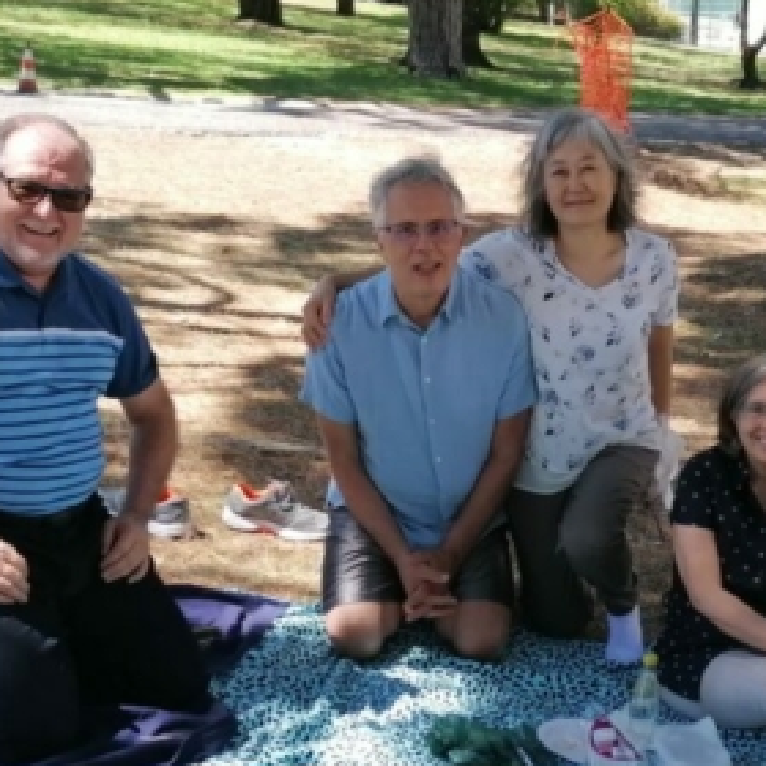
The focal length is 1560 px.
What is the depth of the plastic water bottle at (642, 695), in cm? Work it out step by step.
Opposite edges: (656, 654), (637, 746)
Actual size ~ 22.8 cm
Size in pixels = sqrt((656 - 637)**2 + (746 - 654)**2) = 94 px
Distance from the camera = focal length * actual size / size in pixels = 1560 * 22.8 / 94 = 378.4 cm
